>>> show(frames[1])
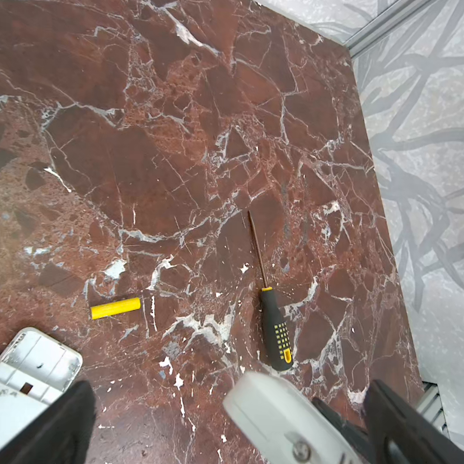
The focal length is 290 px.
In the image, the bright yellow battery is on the left.
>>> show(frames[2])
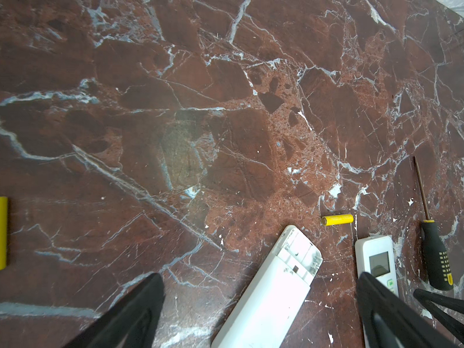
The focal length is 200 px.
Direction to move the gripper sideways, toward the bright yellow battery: right.
